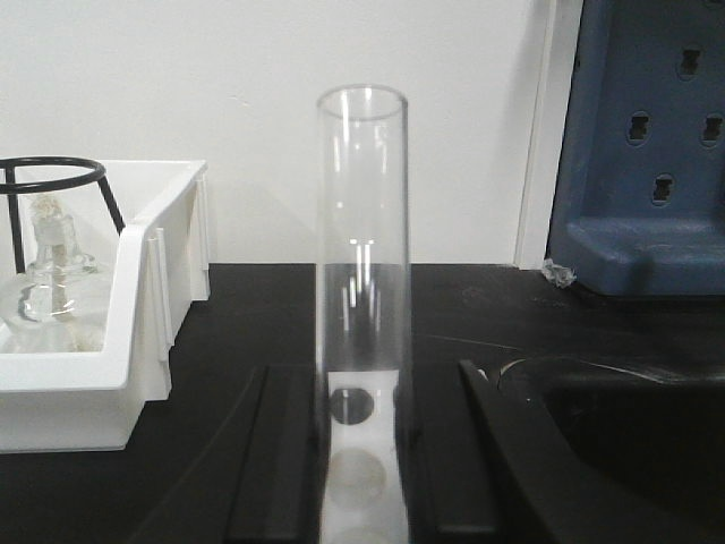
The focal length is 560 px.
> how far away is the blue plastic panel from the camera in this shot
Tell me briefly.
Its depth is about 53.0 centimeters.
